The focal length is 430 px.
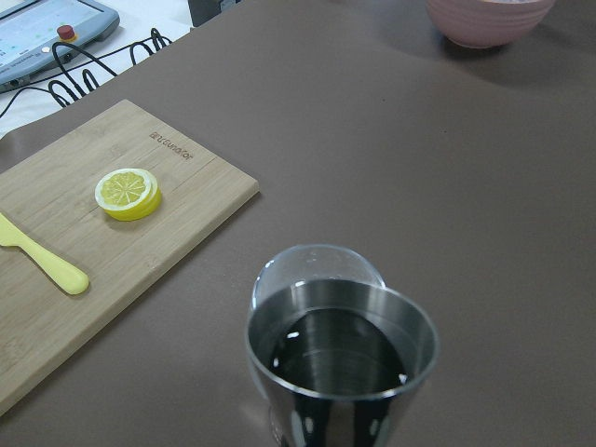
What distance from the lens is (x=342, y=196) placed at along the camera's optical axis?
19.22 inches

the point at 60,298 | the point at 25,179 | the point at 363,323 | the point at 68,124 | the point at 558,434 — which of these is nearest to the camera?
the point at 363,323

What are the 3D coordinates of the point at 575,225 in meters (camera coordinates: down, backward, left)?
(0.000, -0.459, -0.295)

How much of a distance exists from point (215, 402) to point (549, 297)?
32.0cm

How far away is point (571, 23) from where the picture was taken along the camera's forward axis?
0.703m

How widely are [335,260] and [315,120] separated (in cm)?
38.4

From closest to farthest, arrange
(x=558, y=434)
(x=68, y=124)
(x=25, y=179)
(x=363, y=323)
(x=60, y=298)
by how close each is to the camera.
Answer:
(x=363, y=323)
(x=558, y=434)
(x=60, y=298)
(x=25, y=179)
(x=68, y=124)

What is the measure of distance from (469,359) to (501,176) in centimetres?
23.3

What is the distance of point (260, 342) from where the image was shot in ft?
0.549

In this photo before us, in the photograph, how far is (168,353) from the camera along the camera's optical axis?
382 millimetres

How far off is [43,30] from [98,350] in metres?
0.754

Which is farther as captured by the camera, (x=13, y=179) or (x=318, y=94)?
(x=318, y=94)

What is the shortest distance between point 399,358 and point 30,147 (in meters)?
0.539

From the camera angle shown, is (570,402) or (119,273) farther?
(119,273)

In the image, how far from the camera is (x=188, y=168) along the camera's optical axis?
1.621ft

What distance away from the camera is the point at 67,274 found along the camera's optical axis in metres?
0.402

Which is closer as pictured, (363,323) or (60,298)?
(363,323)

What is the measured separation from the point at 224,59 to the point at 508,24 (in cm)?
40.1

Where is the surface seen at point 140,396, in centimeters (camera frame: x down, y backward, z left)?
(14.2, -36.0, 13.2)

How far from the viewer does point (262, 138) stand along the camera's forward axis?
1.793 ft

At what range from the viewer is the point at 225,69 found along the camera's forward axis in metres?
0.635

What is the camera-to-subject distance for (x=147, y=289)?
0.419 m

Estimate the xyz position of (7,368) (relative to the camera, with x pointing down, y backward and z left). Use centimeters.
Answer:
(11.9, -35.8, 24.2)
